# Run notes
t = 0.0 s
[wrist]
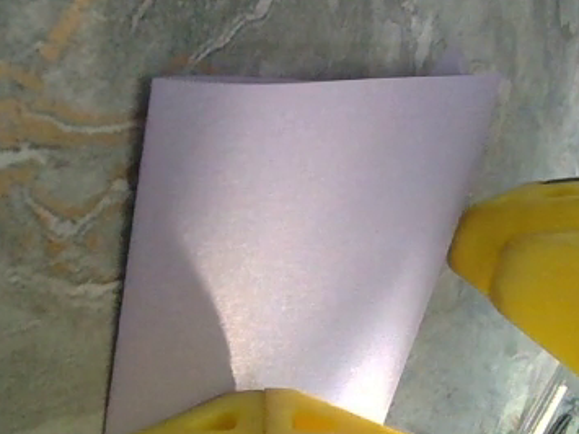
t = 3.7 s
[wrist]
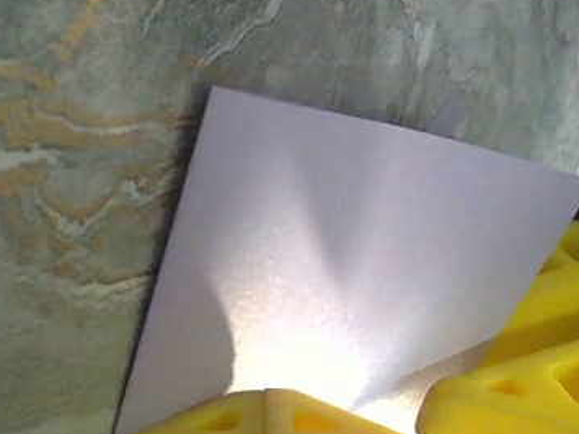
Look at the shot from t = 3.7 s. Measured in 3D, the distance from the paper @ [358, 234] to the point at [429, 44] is 43 mm.
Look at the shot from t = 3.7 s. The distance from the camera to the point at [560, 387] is 118 mm.
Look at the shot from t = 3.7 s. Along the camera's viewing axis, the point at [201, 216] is 72 mm out.
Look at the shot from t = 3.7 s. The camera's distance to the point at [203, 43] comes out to 65 mm.
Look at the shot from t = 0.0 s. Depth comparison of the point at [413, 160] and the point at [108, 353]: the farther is the point at [413, 160].
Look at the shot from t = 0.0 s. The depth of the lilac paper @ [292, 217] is 86 mm.
